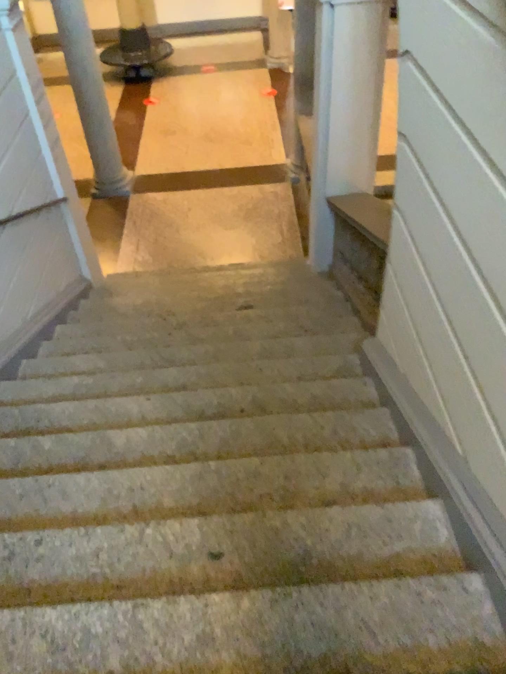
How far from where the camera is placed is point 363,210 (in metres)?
4.07

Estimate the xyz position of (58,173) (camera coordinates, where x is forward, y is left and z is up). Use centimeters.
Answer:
(452, 155, 125)

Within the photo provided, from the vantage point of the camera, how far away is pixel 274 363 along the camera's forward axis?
3520mm

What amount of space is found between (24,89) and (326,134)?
2273mm

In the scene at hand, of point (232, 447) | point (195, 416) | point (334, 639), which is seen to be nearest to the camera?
point (334, 639)

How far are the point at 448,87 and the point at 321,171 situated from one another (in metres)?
2.89

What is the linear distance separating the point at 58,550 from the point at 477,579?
1393 millimetres

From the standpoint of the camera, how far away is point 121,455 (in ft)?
8.55

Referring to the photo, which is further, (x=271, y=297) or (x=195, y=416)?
(x=271, y=297)

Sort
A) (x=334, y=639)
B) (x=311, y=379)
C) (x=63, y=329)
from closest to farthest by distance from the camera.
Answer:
(x=334, y=639) < (x=311, y=379) < (x=63, y=329)

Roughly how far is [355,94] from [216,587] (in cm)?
372

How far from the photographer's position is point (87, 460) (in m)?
2.59

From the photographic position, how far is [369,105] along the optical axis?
4410 mm

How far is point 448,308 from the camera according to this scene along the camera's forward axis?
2.04 m

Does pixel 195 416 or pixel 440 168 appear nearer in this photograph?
pixel 440 168

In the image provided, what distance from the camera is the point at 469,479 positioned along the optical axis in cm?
191

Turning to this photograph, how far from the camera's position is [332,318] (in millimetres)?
4293

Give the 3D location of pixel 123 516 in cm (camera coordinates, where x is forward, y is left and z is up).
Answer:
(218, 49, -72)

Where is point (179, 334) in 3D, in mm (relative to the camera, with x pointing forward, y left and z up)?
(4121, 529, -33)

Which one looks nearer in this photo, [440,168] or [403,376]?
[440,168]

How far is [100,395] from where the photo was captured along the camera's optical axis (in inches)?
128

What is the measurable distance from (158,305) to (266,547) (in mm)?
3162

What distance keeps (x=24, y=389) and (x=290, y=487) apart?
1.90 m
